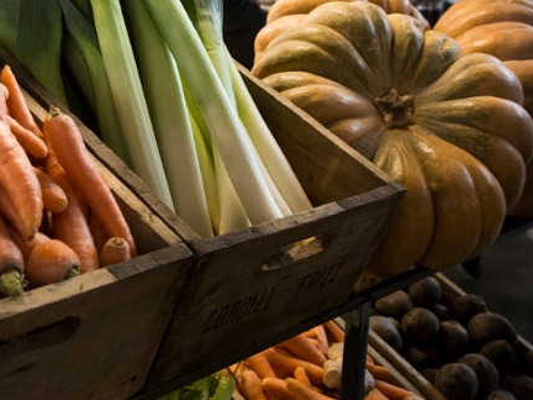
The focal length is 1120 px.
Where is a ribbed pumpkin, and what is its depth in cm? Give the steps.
Location: (411, 124)
Edge pixels: (312, 12), (500, 227)
Size in pixels = sqrt((500 - 312)^2 + (227 - 12)^2) = 286 px
True size: about 38.5 cm
Depth = focal length * true size / size in pixels = 1120 * 38.5 / 286 = 150.8 cm
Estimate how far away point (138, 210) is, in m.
1.121
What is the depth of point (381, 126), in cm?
150.7
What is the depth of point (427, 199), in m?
1.413
